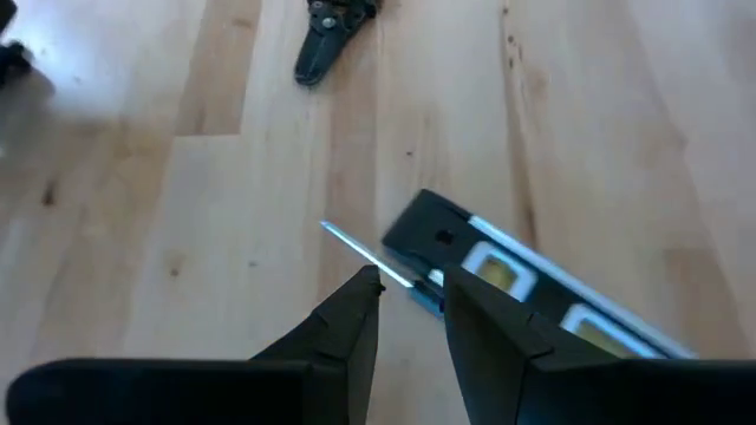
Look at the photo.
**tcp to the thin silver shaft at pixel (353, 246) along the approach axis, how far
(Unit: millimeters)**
Along the gripper's pointing direction, the thin silver shaft at pixel (353, 246) lies ahead of the fingertips by 94 mm.

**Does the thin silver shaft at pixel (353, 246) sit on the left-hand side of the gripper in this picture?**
yes

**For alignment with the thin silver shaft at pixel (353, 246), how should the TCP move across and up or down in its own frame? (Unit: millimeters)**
To center the thin silver shaft at pixel (353, 246) on the tool axis, the gripper moves 25 mm to the left and 31 mm down.

